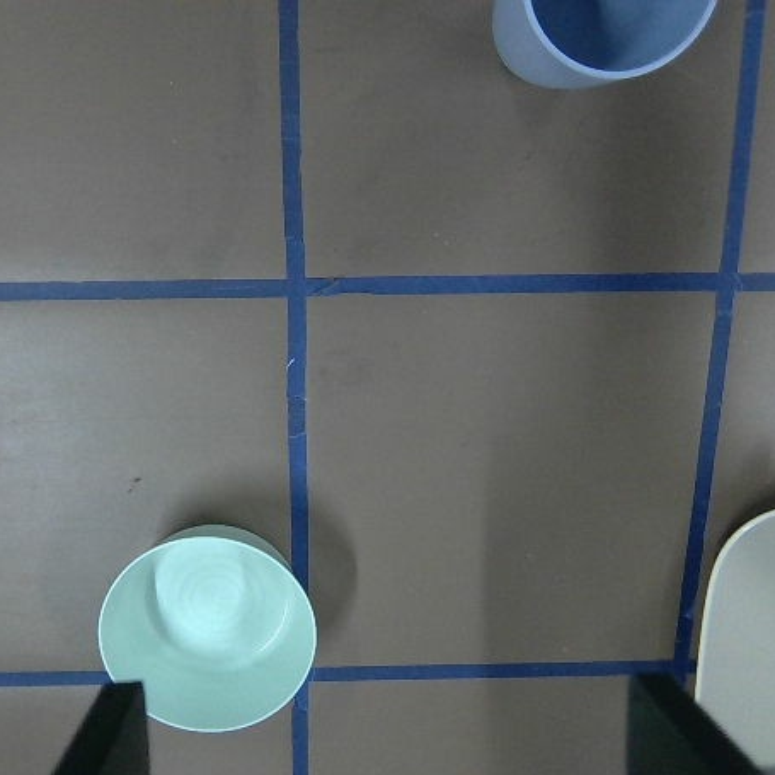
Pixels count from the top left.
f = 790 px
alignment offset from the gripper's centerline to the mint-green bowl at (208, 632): left: 0.083 metres, then down: 0.107 metres
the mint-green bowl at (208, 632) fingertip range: 0.339 metres
